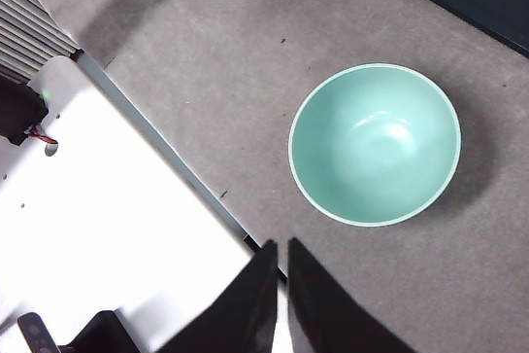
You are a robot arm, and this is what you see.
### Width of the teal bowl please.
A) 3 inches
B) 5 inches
B

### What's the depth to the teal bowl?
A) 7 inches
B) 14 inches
B

